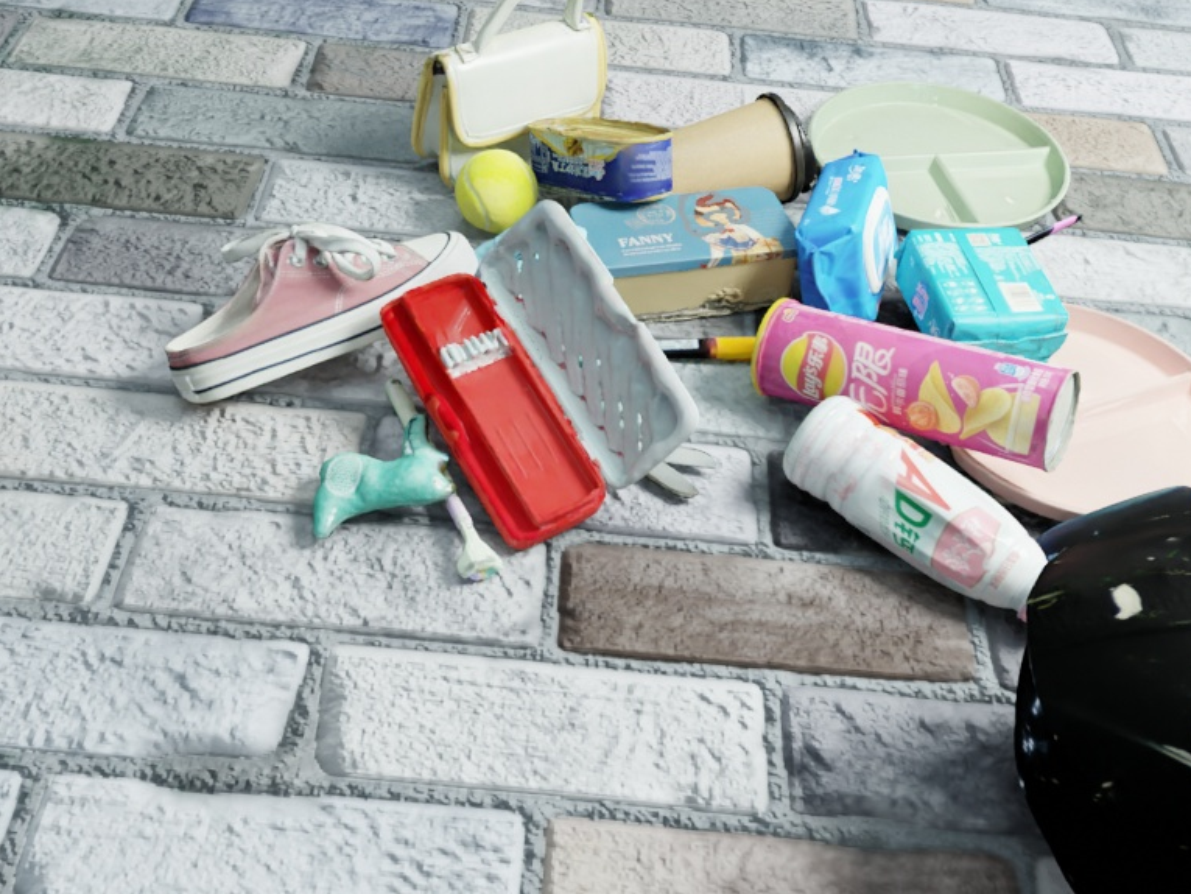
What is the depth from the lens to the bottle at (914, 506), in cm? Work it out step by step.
Opposite edges: (797, 427), (1034, 585)
Real size across the view ≈ 18.2 cm
Size in pixels = √((1034 - 797)² + (585 - 427)²) = 285 px
Focal length ≈ 1430 px
Depth = focal length × real size / size in pixels = 1430 × 18.2 / 285 = 91.3 cm
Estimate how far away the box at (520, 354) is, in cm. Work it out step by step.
Opposite edges: (485, 242), (643, 480)
Real size across the view ≈ 18.6 cm
Size in pixels = √((643 - 485)² + (480 - 242)²) = 286 px
Depth = focal length × real size / size in pixels = 1430 × 18.6 / 286 = 93.0 cm
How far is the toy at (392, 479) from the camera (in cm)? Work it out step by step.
Opposite edges: (313, 499), (448, 456)
Real size across the view ≈ 9.0 cm
Size in pixels = √((448 - 313)² + (499 - 456)²) = 142 px
Depth = focal length × real size / size in pixels = 1430 × 9.0 / 142 = 90.6 cm
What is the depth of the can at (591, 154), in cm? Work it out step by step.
Opposite edges: (530, 160), (672, 160)
Real size across the view ≈ 11.1 cm
Size in pixels = 672 - 530 = 142 px
Depth = focal length × real size / size in pixels = 1430 × 11.1 / 142 = 111.8 cm
